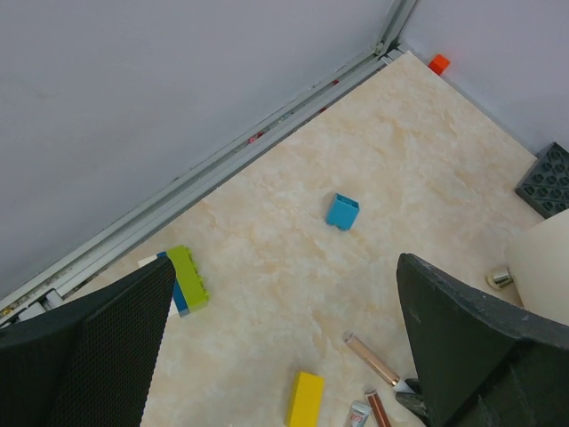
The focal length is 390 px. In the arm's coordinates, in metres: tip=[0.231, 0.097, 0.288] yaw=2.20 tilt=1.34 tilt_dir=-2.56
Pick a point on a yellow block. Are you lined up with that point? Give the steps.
Yellow block: pixel (308, 382)
Where the gripper would land if it went straight down: (229, 351)
Offset right in the picture: about 0.076 m
Offset up in the picture: about -0.030 m
Picture right, in the arm's axes = (cos(yaw), sin(yaw)) = (cos(2.20), sin(2.20)) = (-0.589, 0.808)
Picture up, in the arm's axes = (-sin(yaw), cos(yaw)) = (-0.808, -0.589)
Move = offset right * picture right + offset up * picture up = 0.076 * (-0.589, 0.808) + (-0.030) * (-0.808, -0.589) = (-0.021, 0.079) m
Target = tip + move = (0.231, 0.097) + (-0.021, 0.079) = (0.210, 0.176) m
Distance to move = sqrt((-0.021)^2 + 0.079^2) = 0.082 m
Lined up (within 0.02 m)? 0.082 >= 0.02, so no
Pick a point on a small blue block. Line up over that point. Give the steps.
Small blue block: pixel (343, 209)
Where the gripper would land if it went straight down: (229, 351)
Offset right in the picture: about 0.121 m
Offset up in the picture: about 0.158 m
Picture right, in the arm's axes = (cos(yaw), sin(yaw)) = (cos(2.20), sin(2.20)) = (-0.589, 0.808)
Picture up, in the arm's axes = (-sin(yaw), cos(yaw)) = (-0.808, -0.589)
Move = offset right * picture right + offset up * picture up = 0.121 * (-0.589, 0.808) + 0.158 * (-0.808, -0.589) = (-0.199, 0.005) m
Target = tip + move = (0.231, 0.097) + (-0.199, 0.005) = (0.032, 0.102) m
Distance to move = sqrt((-0.199)^2 + 0.005^2) = 0.199 m
Already lined up (within 0.02 m)? 0.199 >= 0.02, so no
